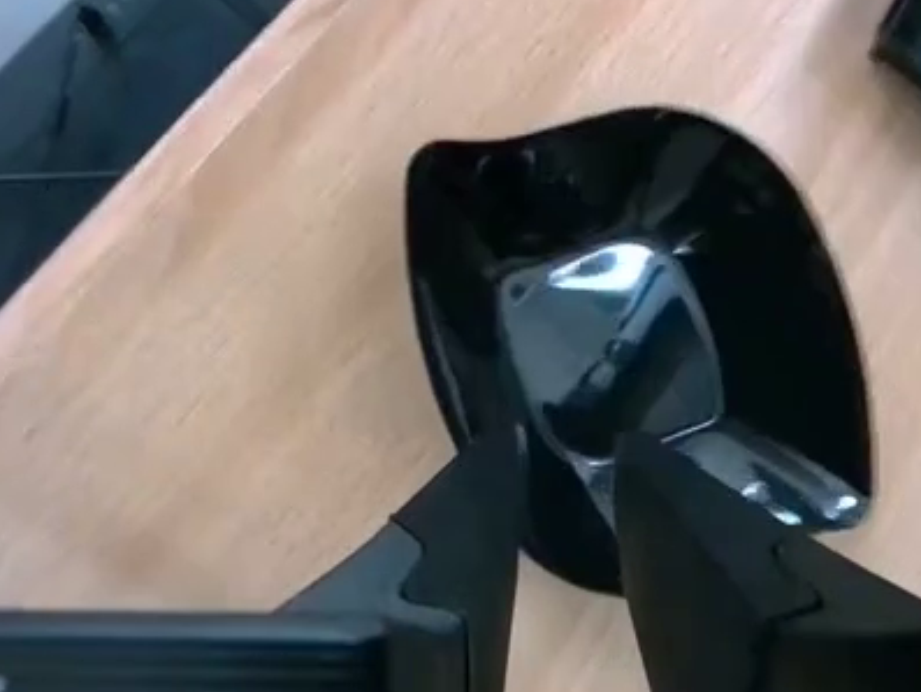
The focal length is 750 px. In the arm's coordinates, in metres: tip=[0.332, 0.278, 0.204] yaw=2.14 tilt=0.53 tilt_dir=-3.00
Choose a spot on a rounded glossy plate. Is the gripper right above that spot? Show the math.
Rounded glossy plate: at (657, 365)
Going straight down, the gripper lands at: (541, 462)
Gap right in the picture ≈ 0.024 m
Gap up in the picture ≈ 0.017 m
Picture right, in the arm's axes = (cos(yaw), sin(yaw)) = (cos(2.14), sin(2.14)) = (-0.539, 0.842)
Picture up, in the arm's axes = (-sin(yaw), cos(yaw)) = (-0.842, -0.539)
Move = gap right × picture right + gap up × picture up = 0.024 × (-0.539, 0.842) + 0.017 × (-0.842, -0.539) = (-0.027, 0.011) m
New position = tip + move = (0.332, 0.278) + (-0.027, 0.011) = (0.305, 0.289) m
Distance to move = √((-0.027)² + 0.011²) = 0.029 m
Lined up (within 0.02 m)? 0.029 ≥ 0.02, so no
